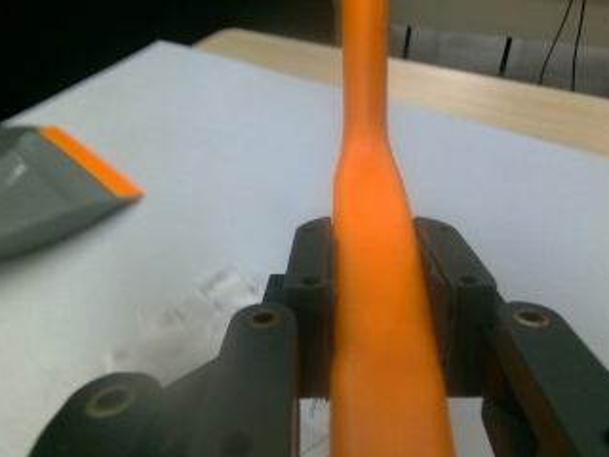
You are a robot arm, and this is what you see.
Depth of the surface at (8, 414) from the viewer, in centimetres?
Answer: about 20.5 cm
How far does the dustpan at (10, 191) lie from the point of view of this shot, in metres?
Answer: about 0.344 m
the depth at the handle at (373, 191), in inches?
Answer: about 3.6 in
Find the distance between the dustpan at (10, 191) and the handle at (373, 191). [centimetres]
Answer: about 35.5 cm
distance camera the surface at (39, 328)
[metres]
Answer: about 0.238 m
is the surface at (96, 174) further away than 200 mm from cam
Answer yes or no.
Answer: yes
